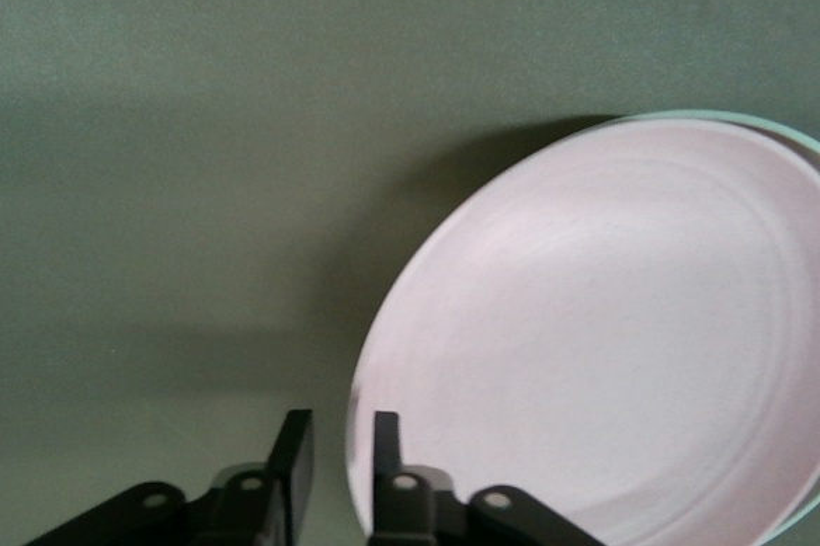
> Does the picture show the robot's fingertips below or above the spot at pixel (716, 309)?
Below
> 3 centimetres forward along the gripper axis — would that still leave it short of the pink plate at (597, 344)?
Yes
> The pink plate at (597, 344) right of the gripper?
Yes
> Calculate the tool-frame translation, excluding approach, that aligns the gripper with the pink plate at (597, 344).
Right 9.5 centimetres / up 2.6 centimetres
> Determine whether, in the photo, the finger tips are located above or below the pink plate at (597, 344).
Below
